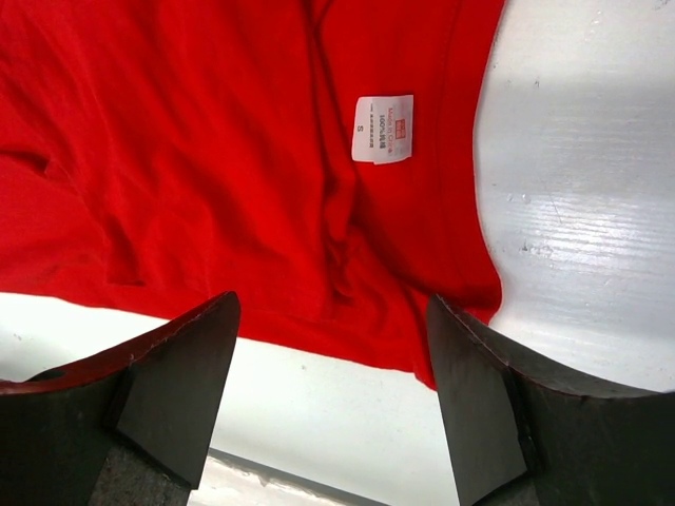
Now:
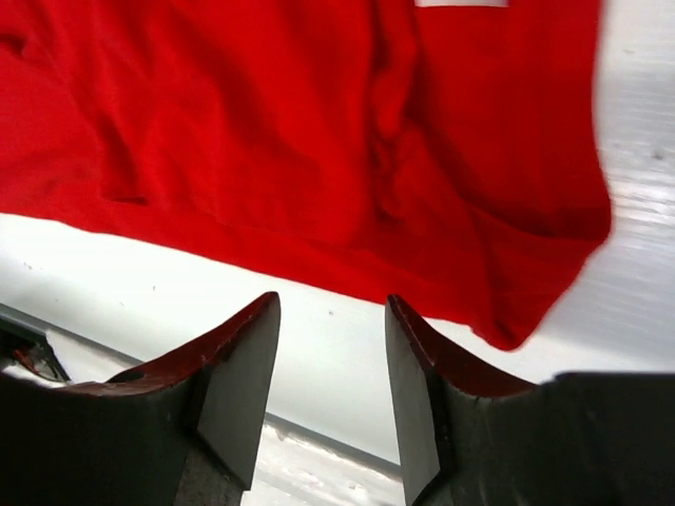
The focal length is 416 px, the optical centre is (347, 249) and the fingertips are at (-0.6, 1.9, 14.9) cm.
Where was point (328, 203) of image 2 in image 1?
[296, 287]
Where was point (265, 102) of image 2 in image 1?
[246, 215]
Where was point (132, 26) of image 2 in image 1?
[142, 160]
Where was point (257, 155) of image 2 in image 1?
[241, 252]
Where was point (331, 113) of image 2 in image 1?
[296, 224]
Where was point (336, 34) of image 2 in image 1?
[298, 172]
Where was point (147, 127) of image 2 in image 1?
[147, 226]
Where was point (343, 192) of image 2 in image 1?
[307, 279]
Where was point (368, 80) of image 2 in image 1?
[322, 203]
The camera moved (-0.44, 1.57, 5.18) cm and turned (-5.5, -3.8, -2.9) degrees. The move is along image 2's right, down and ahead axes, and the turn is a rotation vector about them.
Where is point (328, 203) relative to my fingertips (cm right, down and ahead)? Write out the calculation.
In image 1: (296, 287)
Lens distortion: small
Corrected for the turn = (296, 287) rotated by (5.5, 3.8, 2.9) degrees = (323, 245)
Parallax in y = 245 − 203 = 42 px
Pixels from centre = 245 − 249 = -4 px
Depth = (focal length × move down − pixels from centre × move ahead) / parallax = (416 × 1.57 − (-4) × 5.18) / 42 = (653.12 − (-20.72)) / 42 = 673.84 / 42 = 16.0 cm
Right of the camera = (x − centre x) × depth / focal length = (328 − 347) × 16.0 / 416 = -0.7 cm
Down from the camera = (y − centre y) × depth / focal length = (203 − 249) × 16.0 / 416 = -1.8 cm
From the fingertips = (right, down, depth) − fingertips = (-0.7, -1.8, 16.0) − (-0.6, 1.9, 14.9) = (-0.1, -3.7, 1.1) cm
Between the fingers? no
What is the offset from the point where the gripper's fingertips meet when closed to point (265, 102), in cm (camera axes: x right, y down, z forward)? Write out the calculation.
In image 1: (246, 215)
Lens distortion: small
Corrected for the turn = (246, 215) rotated by (5.5, 3.8, 2.9) degrees = (277, 171)
Parallax in y = 171 − 102 = 69 px
Pixels from centre = 171 − 249 = -78 px
Depth = (focal length × move down − pixels from centre × move ahead) / parallax = (416 × 1.57 − (-78) × 5.18) / 69 = (653.12 − (-404.04)) / 69 = 1057.16 / 69 = 15.3 cm
Right of the camera = (x − centre x) × depth / focal length = (265 − 347) × 15.3 / 416 = -3.0 cm
Down from the camera = (y − centre y) × depth / focal length = (102 − 249) × 15.3 / 416 = -5.4 cm
From the fingertips = (right, down, depth) − fingertips = (-3.0, -5.4, 15.3) − (-0.6, 1.9, 14.9) = (-2.4, -7.3, 0.4) cm
Between the fingers? no
